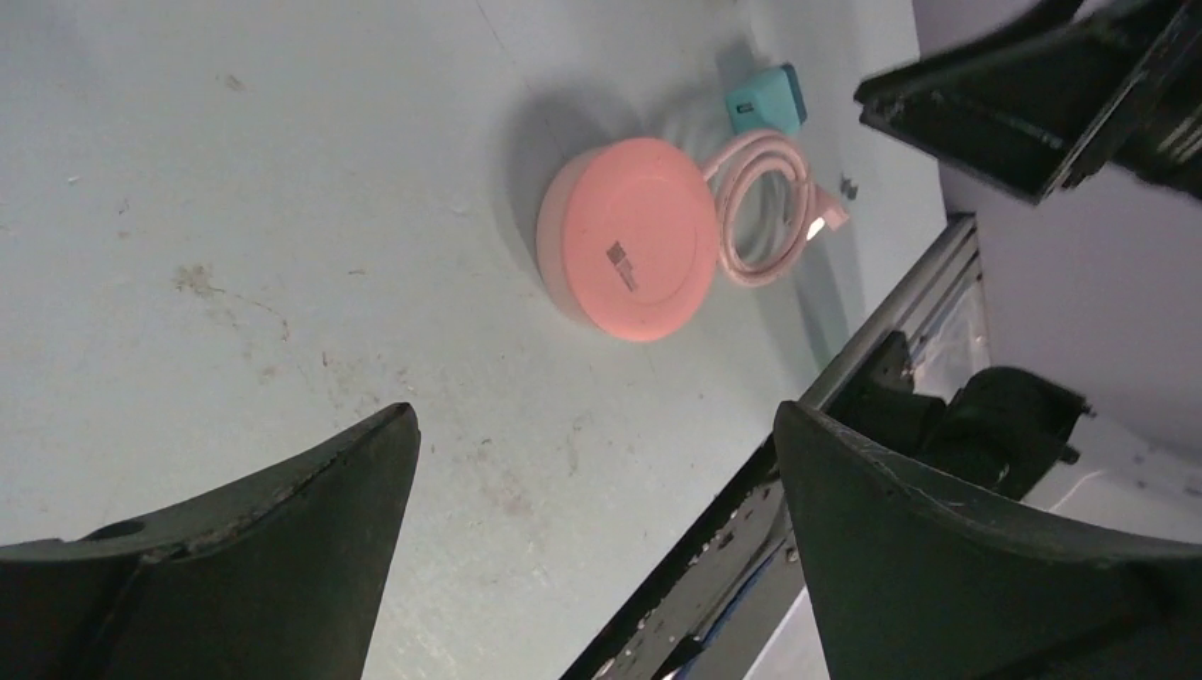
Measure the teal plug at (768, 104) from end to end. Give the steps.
Physical span ≈ 4.9 cm
Edge pixels: (730, 116), (801, 95)
Span in pixels = √((801 - 730)² + (116 - 95)²) = 74 px
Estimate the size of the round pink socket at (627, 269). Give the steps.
Physical span ≈ 9.6 cm
Edge pixels: (627, 140), (627, 339)
Span in pixels = 339 - 140 = 199 px
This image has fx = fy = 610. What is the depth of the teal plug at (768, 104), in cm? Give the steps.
Distance = focal length · physical span / span in pixels = 610 · 4.9 / 74 = 40.4 cm
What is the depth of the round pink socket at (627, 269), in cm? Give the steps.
Distance = focal length · physical span / span in pixels = 610 · 9.6 / 199 = 29.4 cm
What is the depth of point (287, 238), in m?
0.23
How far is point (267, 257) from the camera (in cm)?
22.4
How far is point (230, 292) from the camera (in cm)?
21.8
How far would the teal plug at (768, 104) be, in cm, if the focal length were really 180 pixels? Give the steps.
Distance = focal length · physical span / span in pixels = 180 · 4.9 / 74 = 11.9 cm
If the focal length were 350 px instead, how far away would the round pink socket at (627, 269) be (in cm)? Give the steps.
Distance = focal length · physical span / span in pixels = 350 · 9.6 / 199 = 16.9 cm
